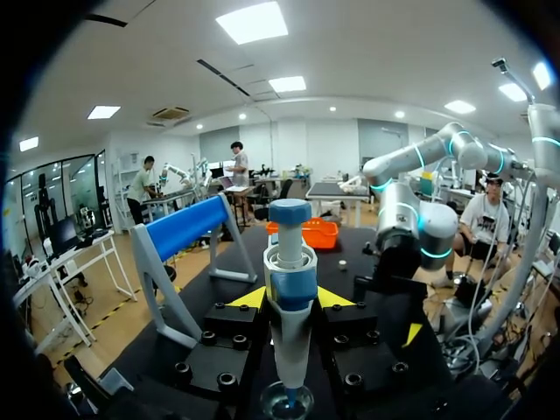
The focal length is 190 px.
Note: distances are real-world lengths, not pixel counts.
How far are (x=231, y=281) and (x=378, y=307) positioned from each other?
0.437 metres

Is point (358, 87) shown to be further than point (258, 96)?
No

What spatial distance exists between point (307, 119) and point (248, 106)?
212.6cm

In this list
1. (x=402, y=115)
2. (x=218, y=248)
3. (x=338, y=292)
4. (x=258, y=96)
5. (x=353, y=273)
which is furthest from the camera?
(x=402, y=115)

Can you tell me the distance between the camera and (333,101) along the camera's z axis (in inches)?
134.08

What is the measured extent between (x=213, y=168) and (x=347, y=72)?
5142 mm

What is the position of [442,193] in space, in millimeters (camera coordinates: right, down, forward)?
(3358, -555, 3035)

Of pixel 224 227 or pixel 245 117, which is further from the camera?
pixel 245 117

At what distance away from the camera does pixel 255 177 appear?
4812 mm

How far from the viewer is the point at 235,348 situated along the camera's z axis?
6.4cm

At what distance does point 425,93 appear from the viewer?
2213 millimetres

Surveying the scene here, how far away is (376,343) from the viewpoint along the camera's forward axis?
0.063 m

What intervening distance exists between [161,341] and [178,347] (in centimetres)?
5.1

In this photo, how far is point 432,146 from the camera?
0.502 m

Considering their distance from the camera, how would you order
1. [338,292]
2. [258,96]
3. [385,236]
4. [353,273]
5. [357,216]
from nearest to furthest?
[385,236]
[338,292]
[353,273]
[357,216]
[258,96]

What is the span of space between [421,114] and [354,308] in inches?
212.42

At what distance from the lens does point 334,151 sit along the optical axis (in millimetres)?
5191

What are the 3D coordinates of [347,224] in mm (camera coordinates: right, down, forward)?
(1028, 95, 3159)

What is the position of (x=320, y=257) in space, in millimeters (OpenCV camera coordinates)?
(118, 145, 680)

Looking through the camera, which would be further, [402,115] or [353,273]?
[402,115]

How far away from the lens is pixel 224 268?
617mm

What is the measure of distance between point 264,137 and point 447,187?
5.461 metres

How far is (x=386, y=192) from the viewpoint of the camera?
0.419 metres
